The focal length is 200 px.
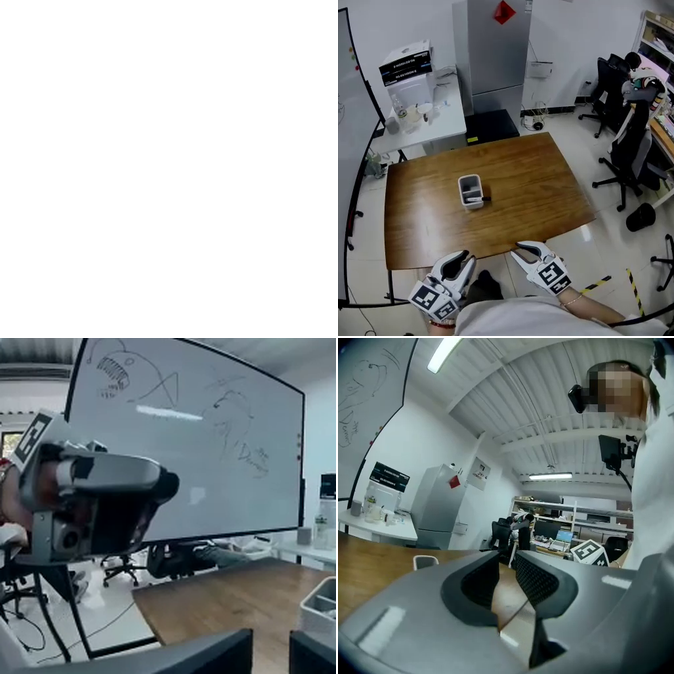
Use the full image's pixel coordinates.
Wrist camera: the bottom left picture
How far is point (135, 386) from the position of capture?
2.693 ft

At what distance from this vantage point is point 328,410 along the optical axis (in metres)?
1.602

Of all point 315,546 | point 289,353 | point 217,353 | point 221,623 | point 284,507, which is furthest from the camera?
point 289,353

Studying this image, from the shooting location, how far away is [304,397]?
3.392 feet

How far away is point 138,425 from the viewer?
2.731 ft

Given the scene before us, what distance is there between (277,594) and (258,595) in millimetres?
54

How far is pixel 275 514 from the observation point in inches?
39.59

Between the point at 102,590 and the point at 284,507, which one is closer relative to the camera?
the point at 284,507

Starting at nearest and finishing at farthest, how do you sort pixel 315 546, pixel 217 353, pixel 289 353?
pixel 315 546 < pixel 217 353 < pixel 289 353

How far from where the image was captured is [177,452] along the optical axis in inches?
34.29

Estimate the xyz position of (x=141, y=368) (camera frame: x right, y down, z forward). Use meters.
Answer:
(-0.151, -0.551, 0.820)

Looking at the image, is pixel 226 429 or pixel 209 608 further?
pixel 226 429

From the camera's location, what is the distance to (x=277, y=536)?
2.174 meters

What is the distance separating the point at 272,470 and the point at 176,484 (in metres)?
0.961

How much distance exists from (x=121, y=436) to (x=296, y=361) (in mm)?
2685

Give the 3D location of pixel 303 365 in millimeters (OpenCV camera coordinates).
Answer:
(1457, -1900, 1948)

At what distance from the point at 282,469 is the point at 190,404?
0.597 meters

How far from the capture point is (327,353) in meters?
1.604

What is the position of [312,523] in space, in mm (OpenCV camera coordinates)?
(1491, 156, 1746)

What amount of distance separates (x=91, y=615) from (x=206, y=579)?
1770 mm

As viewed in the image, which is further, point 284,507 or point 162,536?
point 284,507

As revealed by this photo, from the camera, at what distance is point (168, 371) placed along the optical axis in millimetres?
845

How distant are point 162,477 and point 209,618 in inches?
14.22
